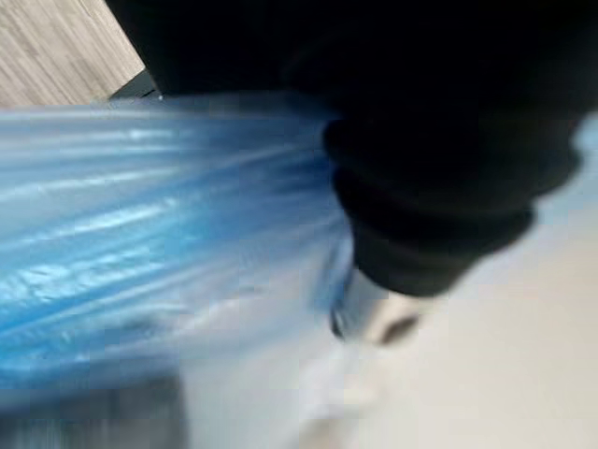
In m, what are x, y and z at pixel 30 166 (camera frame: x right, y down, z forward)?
(-0.108, -0.029, 0.115)

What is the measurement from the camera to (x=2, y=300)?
0.124m

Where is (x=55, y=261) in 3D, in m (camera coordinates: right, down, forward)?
(-0.117, 0.009, 0.137)

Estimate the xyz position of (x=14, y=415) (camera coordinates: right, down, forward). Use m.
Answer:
(-0.143, 0.086, 0.141)

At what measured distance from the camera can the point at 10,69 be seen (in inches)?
31.03

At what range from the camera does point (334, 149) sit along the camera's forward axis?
0.109 meters

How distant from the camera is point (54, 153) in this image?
0.119 metres

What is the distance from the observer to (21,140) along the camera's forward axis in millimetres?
106

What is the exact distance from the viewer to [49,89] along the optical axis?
34.69 inches

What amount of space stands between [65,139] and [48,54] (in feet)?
4.001

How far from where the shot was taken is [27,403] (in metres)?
0.141

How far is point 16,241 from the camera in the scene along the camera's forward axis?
12.2cm

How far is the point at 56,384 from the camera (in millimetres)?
141
